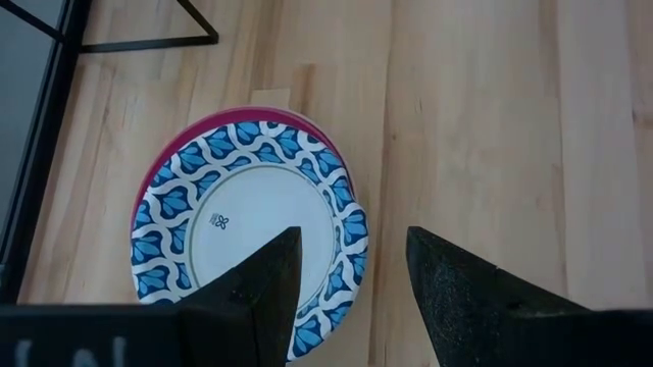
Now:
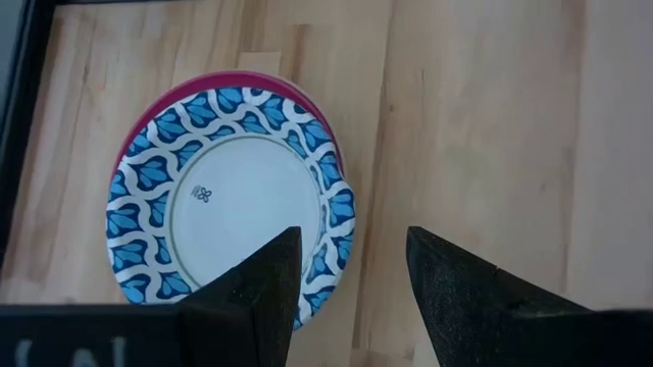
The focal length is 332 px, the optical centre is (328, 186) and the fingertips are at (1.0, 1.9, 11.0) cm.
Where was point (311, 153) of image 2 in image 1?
[324, 178]
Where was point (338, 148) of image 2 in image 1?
[348, 173]
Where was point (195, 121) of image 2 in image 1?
[215, 153]
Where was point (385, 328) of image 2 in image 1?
[400, 344]
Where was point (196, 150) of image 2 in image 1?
[214, 180]
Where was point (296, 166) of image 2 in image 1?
[309, 191]
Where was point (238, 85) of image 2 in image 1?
[254, 119]
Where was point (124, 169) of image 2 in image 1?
[149, 199]
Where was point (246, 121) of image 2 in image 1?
[262, 152]
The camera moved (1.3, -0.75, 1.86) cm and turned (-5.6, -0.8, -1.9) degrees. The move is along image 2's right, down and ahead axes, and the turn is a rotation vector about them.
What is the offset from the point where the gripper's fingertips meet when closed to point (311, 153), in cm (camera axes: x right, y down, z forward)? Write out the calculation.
In image 1: (324, 178)
Lens distortion: small
Without the rotation = (324, 178) rotated by (5.6, 0.8, 1.9) degrees = (329, 145)
Disparity in x = 329 - 311 = 18 px
Pixels from centre = 329 - 328 = 1 px
Depth = (focal length × move right - pixels from centre × move ahead) / disparity = (332 × 1.3 - 1 × 1.86) / 18 = (431.6 - 1.86) / 18 = 429.74 / 18 = 23.9 cm
Right of the camera = (x - centre x) × depth / focal length = (311 - 328) × 23.9 / 332 = -1.2 cm
Down from the camera = (y - centre y) × depth / focal length = (153 - 186) × 23.9 / 332 = -2.4 cm
Offset = (right, down, depth) - fingertips = (-1.2, -2.4, 23.9) - (1.0, 1.9, 11.0) = (-2.2, -4.3, 12.9) cm
Between the fingers? no
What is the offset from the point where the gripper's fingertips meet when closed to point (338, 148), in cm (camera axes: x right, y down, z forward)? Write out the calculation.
In image 1: (348, 173)
Lens distortion: small
Without the rotation = (348, 173) rotated by (5.6, 0.8, 1.9) degrees = (354, 141)
Disparity in x = 354 - 338 = 16 px
Pixels from centre = 354 - 328 = 26 px
Depth = (focal length × move right - pixels from centre × move ahead) / disparity = (332 × 1.3 - 26 × 1.86) / 16 = (431.6 - 48.36) / 16 = 383.24 / 16 = 24.0 cm
Right of the camera = (x - centre x) × depth / focal length = (338 - 328) × 24.0 / 332 = 0.7 cm
Down from the camera = (y - centre y) × depth / focal length = (148 - 186) × 24.0 / 332 = -2.7 cm
Offset = (right, down, depth) - fingertips = (0.7, -2.7, 24.0) - (1.0, 1.9, 11.0) = (-0.3, -4.6, 13.0) cm
Between the fingers? no
